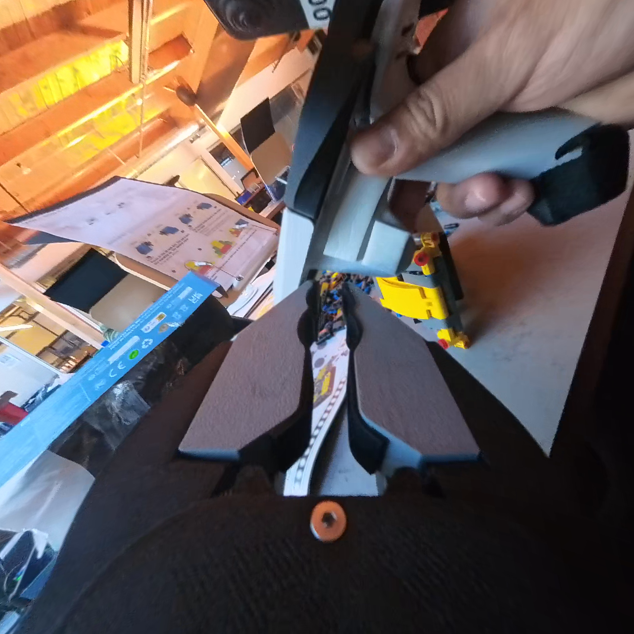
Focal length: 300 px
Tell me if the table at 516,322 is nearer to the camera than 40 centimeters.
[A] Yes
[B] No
A
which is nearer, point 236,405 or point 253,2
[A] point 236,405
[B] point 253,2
A
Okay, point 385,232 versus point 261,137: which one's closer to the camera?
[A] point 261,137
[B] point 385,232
B
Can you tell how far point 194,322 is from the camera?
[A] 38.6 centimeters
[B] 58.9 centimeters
A
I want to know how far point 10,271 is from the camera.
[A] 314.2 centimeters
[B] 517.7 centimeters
B
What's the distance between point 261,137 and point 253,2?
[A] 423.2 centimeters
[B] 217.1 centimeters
B
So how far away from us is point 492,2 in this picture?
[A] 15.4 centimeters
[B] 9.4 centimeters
B
